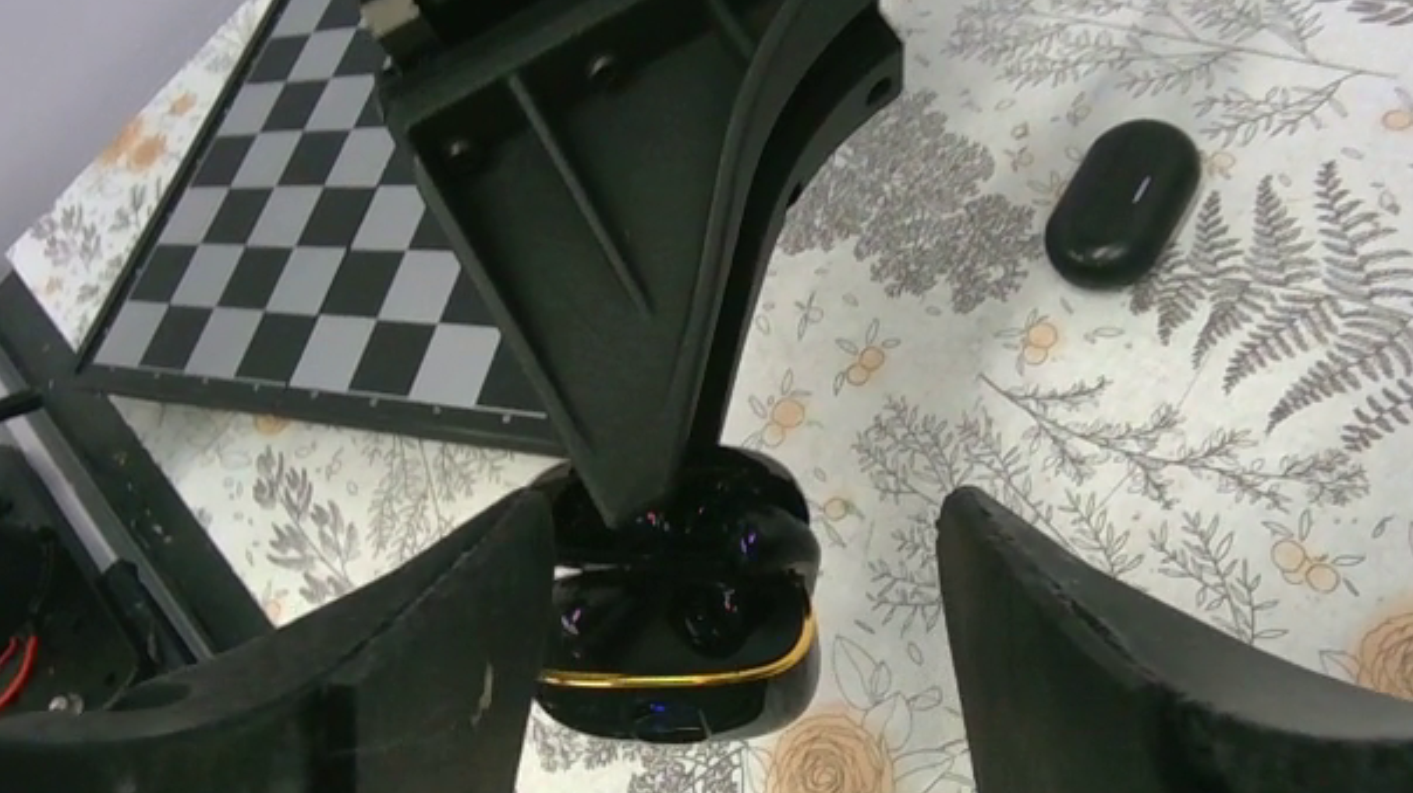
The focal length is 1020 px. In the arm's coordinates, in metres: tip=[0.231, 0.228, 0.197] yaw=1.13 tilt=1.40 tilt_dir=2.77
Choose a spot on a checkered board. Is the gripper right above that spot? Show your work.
Checkered board: at (295, 309)
Spot straight below the gripper: (805, 567)
Gap right in the picture ≈ -0.291 m
Gap up in the picture ≈ 0.204 m
Picture right, in the arm's axes = (cos(yaw), sin(yaw)) = (cos(1.13), sin(1.13)) = (0.427, 0.904)
Picture up, in the arm's axes = (-sin(yaw), cos(yaw)) = (-0.904, 0.427)
Move = gap right × picture right + gap up × picture up = -0.291 × (0.427, 0.904) + 0.204 × (-0.904, 0.427) = (-0.309, -0.176) m
New position = tip + move = (0.231, 0.228) + (-0.309, -0.176) = (-0.078, 0.052) m
Length of the move = √((-0.309)² + (-0.176)²) = 0.356 m
Lined up (within 0.02 m)? 0.356 ≥ 0.02, so no
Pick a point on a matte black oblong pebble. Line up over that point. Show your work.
Matte black oblong pebble: at (1121, 209)
Spot straight below the gripper: (805, 567)
Gap right in the picture ≈ 0.069 m
Gap up in the picture ≈ 0.160 m
Picture right, in the arm's axes = (cos(yaw), sin(yaw)) = (cos(1.13), sin(1.13)) = (0.427, 0.904)
Picture up, in the arm's axes = (-sin(yaw), cos(yaw)) = (-0.904, 0.427)
Move = gap right × picture right + gap up × picture up = 0.069 × (0.427, 0.904) + 0.160 × (-0.904, 0.427) = (-0.115, 0.131) m
New position = tip + move = (0.231, 0.228) + (-0.115, 0.131) = (0.116, 0.359) m
Length of the move = √((-0.115)² + 0.131²) = 0.174 m
Lined up already (within 0.02 m)? 0.174 ≥ 0.02, so no
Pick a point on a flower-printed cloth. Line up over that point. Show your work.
Flower-printed cloth: at (1369, 433)
Spot straight below the gripper: (805, 567)
Gap right in the picture ≈ 0.124 m
Gap up in the picture ≈ 0.077 m
Picture right, in the arm's axes = (cos(yaw), sin(yaw)) = (cos(1.13), sin(1.13)) = (0.427, 0.904)
Picture up, in the arm's axes = (-sin(yaw), cos(yaw)) = (-0.904, 0.427)
Move = gap right × picture right + gap up × picture up = 0.124 × (0.427, 0.904) + 0.077 × (-0.904, 0.427) = (-0.017, 0.145) m
New position = tip + move = (0.231, 0.228) + (-0.017, 0.145) = (0.214, 0.373) m
Length of the move = √((-0.017)² + 0.145²) = 0.146 m
Lined up already (within 0.02 m)? 0.146 ≥ 0.02, so no
